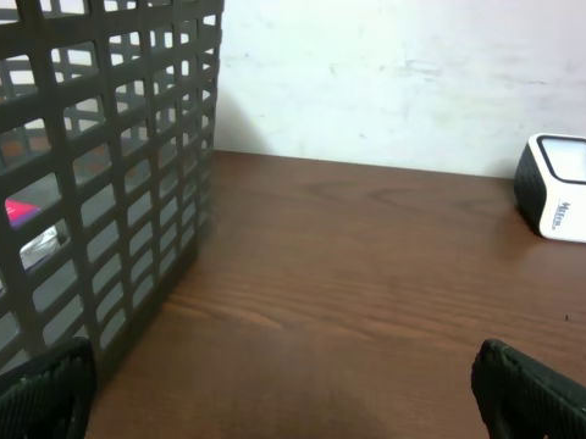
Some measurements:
**Is the scanner @ [573, 189] at less than 20 cm from the camera?
Options: No | Yes**
No

**Has pixel [326, 139] got more than 40 cm of space between it and the camera?
Options: No | Yes**
Yes

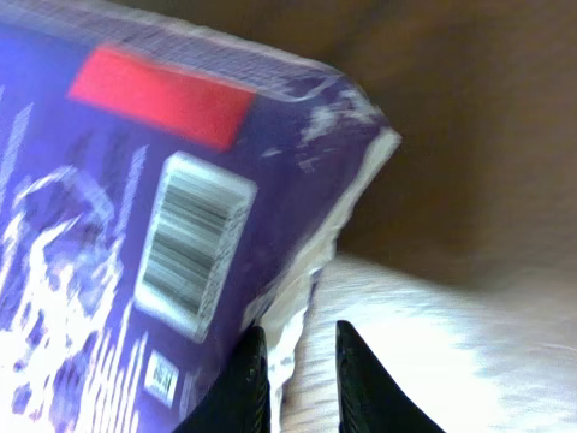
**Is pixel [463, 105] at less than 20 cm from the camera?
Options: Yes | No**
Yes

**Has pixel [350, 49] got more than 5 cm of space between it and the camera?
Options: Yes | No**
Yes

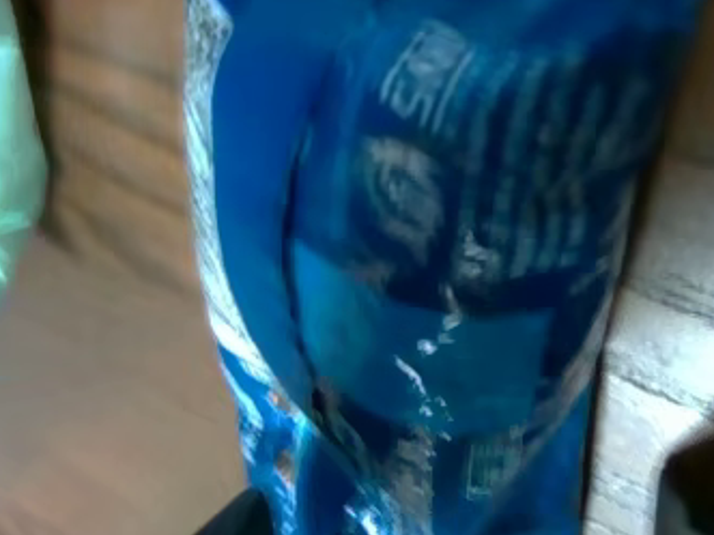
**Is the blue packet @ [439, 218] at less than 3.7 cm from the camera?
Options: No | Yes**
No

**Has pixel [420, 529] got more than 17 cm of space between it and the camera?
Options: Yes | No**
No

